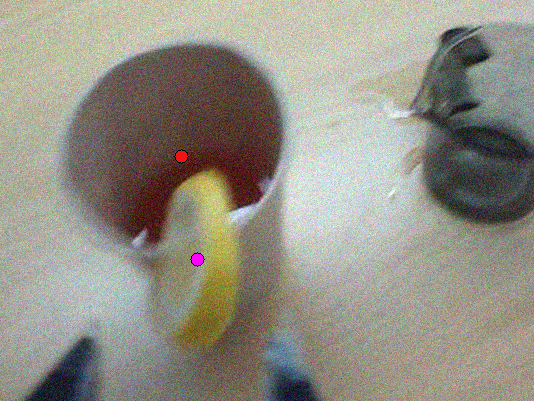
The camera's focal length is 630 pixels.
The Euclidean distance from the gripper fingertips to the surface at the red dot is 0.16 m.
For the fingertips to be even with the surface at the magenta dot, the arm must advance 0.06 m.
